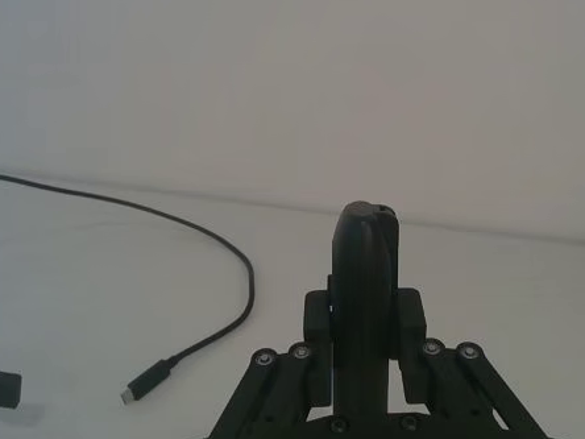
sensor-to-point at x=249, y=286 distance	16.3 inches
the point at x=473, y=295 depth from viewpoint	15.0 inches
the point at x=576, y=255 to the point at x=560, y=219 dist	3.6 inches
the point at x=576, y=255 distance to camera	16.6 inches
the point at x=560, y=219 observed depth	19.8 inches
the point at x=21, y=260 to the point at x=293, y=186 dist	10.6 inches
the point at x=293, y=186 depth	23.0 inches
